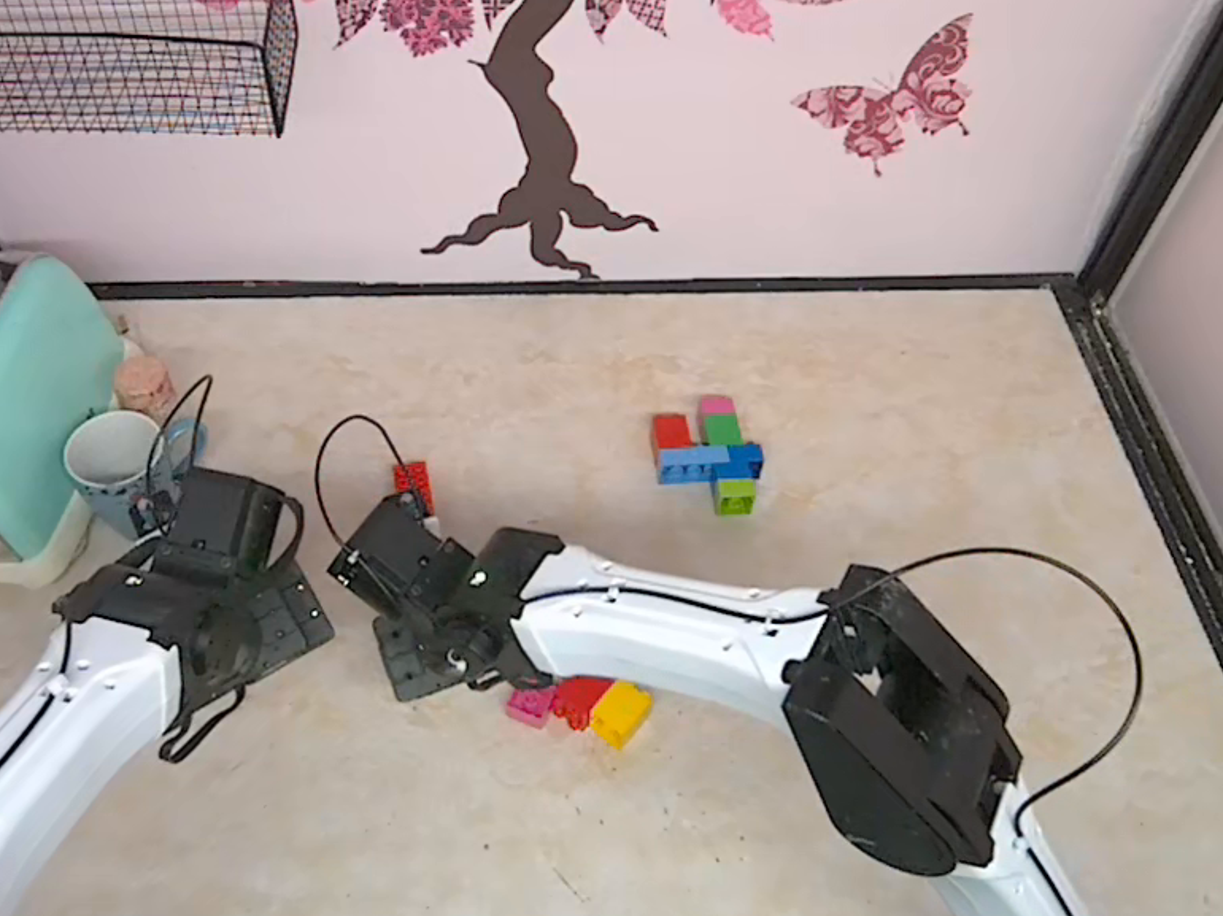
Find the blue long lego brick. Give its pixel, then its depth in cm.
(710, 462), 105.7 cm
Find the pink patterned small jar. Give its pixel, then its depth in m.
(142, 384), 1.010 m
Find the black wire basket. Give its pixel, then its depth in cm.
(167, 10), 96.0 cm
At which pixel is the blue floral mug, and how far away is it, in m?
(124, 456), 1.006 m
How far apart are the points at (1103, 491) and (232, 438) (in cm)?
82.5
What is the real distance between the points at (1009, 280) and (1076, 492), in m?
0.301
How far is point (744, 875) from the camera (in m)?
0.850
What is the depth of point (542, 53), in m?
1.078
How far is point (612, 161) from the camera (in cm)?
117.9
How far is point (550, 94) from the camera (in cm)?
111.7
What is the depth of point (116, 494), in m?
0.962
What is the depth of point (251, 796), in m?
0.894
